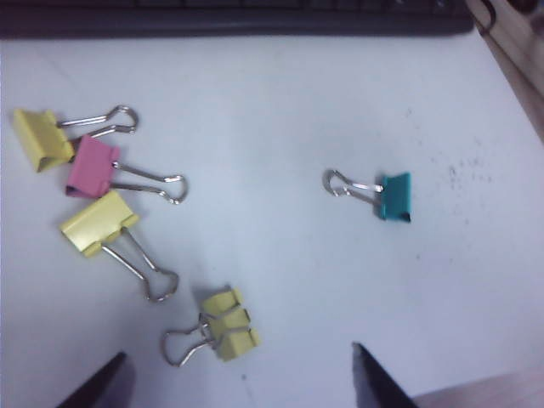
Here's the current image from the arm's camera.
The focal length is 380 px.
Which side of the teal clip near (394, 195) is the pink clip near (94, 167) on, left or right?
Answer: Left
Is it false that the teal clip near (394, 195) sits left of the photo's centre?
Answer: Yes
